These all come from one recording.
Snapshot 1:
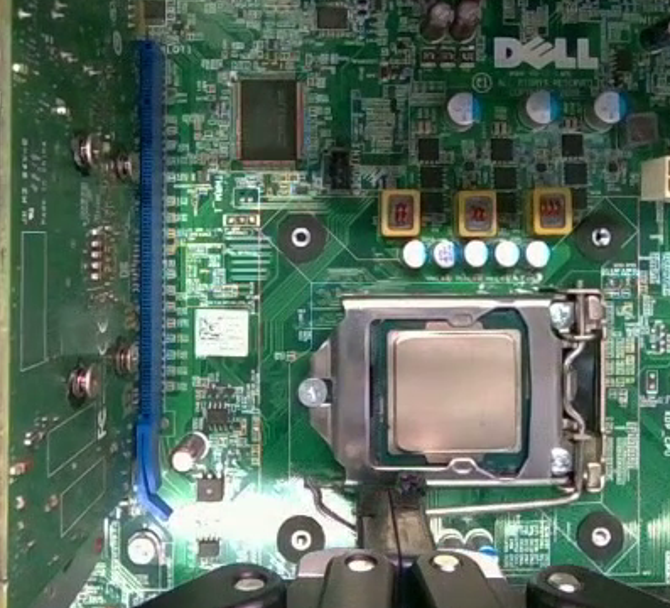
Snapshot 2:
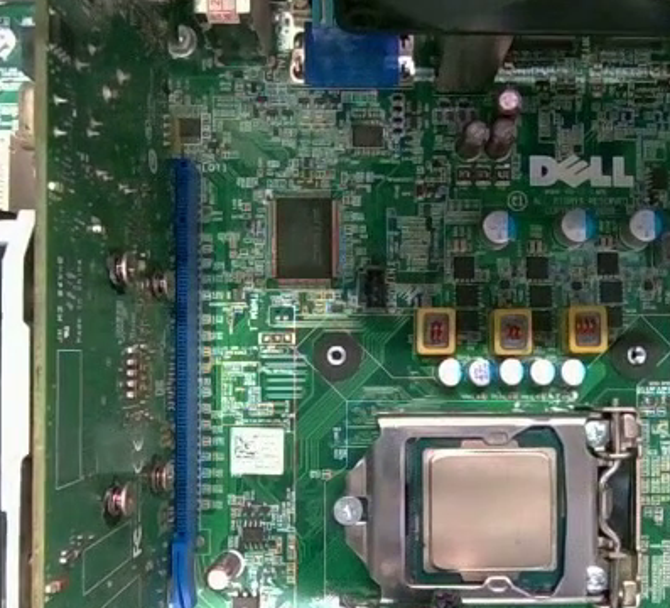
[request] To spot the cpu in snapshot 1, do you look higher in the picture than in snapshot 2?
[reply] yes
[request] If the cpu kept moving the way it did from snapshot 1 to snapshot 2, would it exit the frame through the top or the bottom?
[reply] the bottom
